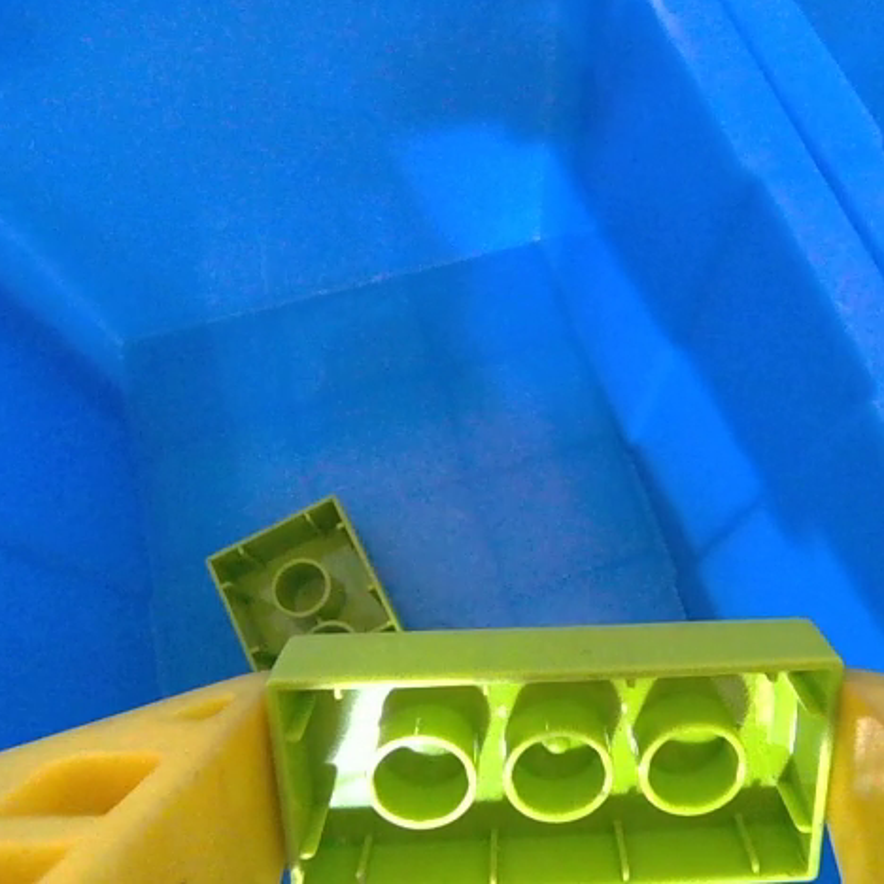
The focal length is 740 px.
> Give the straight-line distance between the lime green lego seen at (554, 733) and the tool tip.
~11 mm
